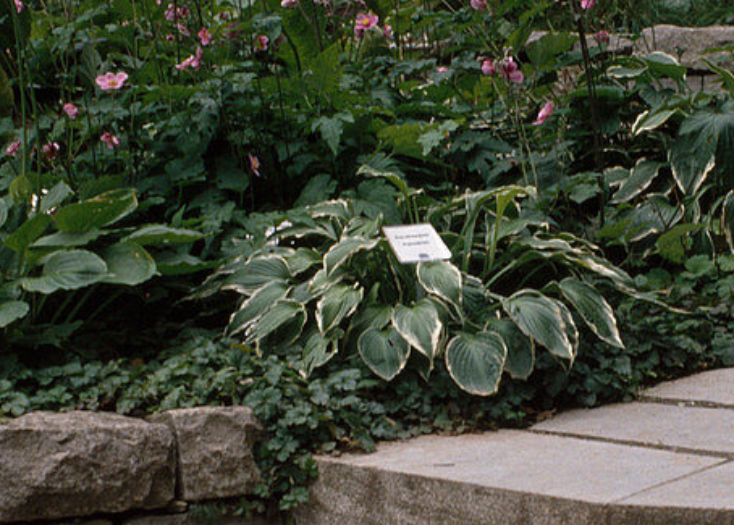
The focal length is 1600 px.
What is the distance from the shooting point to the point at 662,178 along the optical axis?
471 cm

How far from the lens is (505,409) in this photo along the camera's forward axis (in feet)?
12.4

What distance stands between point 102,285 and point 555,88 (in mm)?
1908

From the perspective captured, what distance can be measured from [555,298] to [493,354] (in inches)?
13.6

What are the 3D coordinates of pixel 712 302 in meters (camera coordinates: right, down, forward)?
(0.94, 0.11, 4.32)

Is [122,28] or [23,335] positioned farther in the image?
[122,28]

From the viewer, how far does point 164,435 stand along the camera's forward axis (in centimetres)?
359

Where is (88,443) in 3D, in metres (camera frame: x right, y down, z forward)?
(-0.60, 0.39, 3.51)

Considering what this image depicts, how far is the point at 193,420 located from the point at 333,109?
4.18 feet

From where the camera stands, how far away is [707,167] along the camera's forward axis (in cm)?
446

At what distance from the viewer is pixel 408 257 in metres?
3.57

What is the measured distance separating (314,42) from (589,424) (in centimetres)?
165

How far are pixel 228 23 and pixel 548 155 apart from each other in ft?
3.29

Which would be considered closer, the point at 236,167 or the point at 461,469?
the point at 461,469

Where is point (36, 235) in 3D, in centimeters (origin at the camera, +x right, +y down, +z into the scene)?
(-79, -6, 395)

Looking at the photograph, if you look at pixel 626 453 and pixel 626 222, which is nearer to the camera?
pixel 626 453

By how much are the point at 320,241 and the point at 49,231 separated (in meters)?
0.74

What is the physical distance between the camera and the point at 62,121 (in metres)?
4.52

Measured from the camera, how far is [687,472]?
10.7 ft

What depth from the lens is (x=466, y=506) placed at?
10.8 ft

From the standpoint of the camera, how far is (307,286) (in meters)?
3.96
